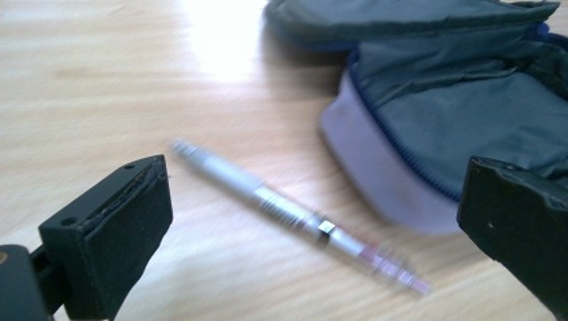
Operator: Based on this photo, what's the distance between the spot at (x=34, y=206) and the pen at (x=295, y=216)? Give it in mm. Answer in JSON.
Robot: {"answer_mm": 119}
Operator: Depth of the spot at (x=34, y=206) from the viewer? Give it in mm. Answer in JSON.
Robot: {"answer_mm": 129}
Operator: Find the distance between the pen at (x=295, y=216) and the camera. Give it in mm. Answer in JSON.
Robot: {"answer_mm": 142}
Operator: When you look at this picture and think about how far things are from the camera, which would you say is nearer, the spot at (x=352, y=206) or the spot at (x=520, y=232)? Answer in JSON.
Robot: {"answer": "spot at (x=520, y=232)"}
